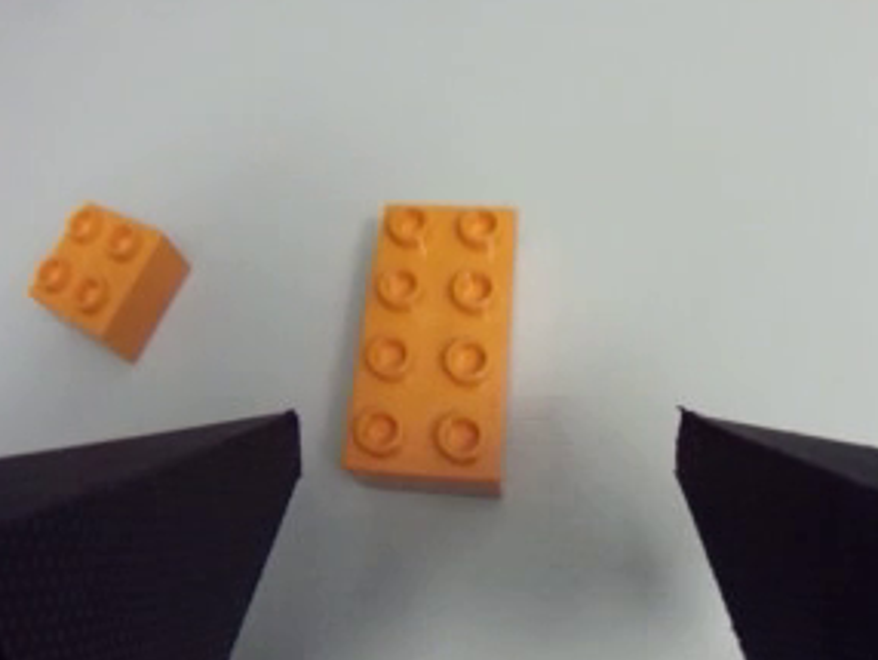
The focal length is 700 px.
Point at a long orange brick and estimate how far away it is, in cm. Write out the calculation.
Pixel: (434, 336)
Endpoints: (359, 340), (506, 351)
Size in pixels = sqrt((506 - 359)^2 + (351 - 340)^2) = 147 px
Real size ≈ 3.0 cm
Depth = focal length * real size / size in pixels = 700 * 3.0 / 147 = 14.3 cm
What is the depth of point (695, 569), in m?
0.134
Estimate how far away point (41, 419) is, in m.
0.156
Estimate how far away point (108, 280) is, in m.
0.155
